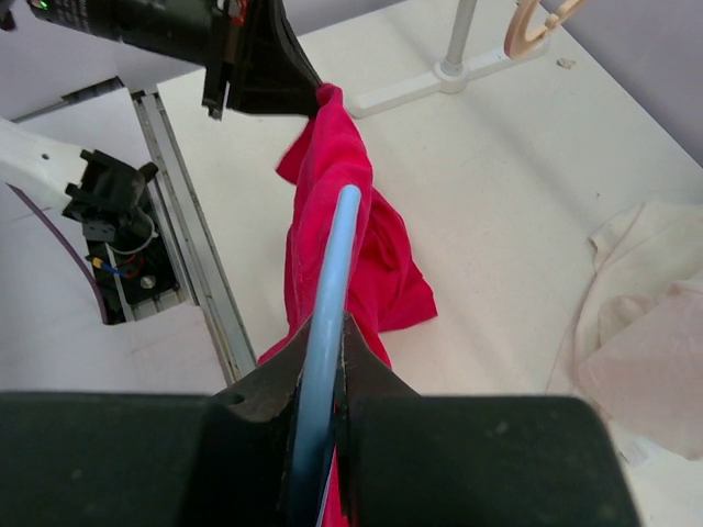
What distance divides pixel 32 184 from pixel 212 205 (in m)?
0.22

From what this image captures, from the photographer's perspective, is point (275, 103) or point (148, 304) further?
point (148, 304)

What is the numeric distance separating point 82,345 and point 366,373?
0.58 m

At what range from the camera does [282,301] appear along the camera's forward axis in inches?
22.26

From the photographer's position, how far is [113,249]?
580 millimetres

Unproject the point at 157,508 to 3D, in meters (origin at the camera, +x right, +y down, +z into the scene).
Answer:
(-0.013, 0.016, 0.029)

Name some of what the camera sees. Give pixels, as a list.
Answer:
- thin blue hanger [339,248]

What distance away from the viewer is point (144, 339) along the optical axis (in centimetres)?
54.9

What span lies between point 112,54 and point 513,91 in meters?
0.66

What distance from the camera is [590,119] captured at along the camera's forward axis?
2.217 feet

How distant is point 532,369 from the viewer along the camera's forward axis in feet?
1.71

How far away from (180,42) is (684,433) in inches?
19.00

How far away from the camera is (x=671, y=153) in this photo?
2.118ft

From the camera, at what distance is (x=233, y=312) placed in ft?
1.85

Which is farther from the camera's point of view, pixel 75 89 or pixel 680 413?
pixel 75 89

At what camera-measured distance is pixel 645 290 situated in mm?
534

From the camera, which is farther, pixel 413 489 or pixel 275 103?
pixel 275 103

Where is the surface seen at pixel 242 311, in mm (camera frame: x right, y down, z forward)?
(-143, 54, 561)
